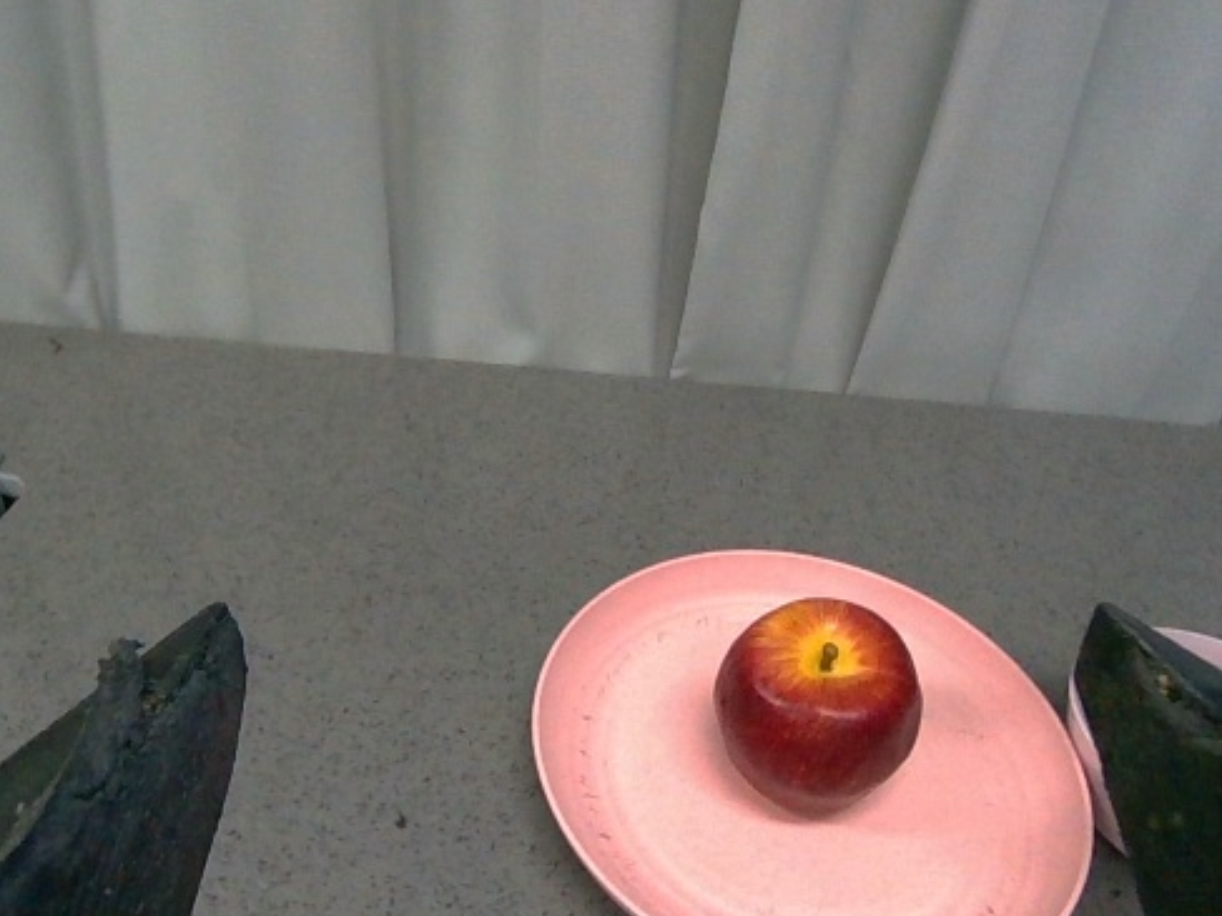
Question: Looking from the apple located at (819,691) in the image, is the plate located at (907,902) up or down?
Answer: down

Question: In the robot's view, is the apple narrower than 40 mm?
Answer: No

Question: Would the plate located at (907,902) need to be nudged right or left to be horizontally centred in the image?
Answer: left

